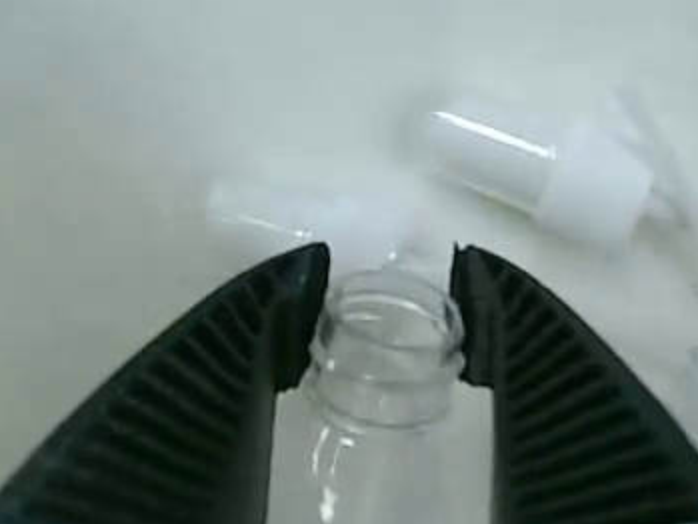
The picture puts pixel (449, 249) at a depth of 0.187 meters.
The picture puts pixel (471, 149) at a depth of 0.178 meters.
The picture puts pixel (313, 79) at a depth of 0.190 meters.
